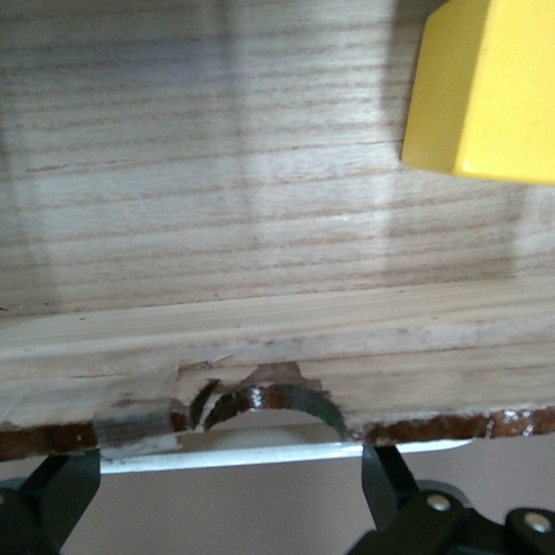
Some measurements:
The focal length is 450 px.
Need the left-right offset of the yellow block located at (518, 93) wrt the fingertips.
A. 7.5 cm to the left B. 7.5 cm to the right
B

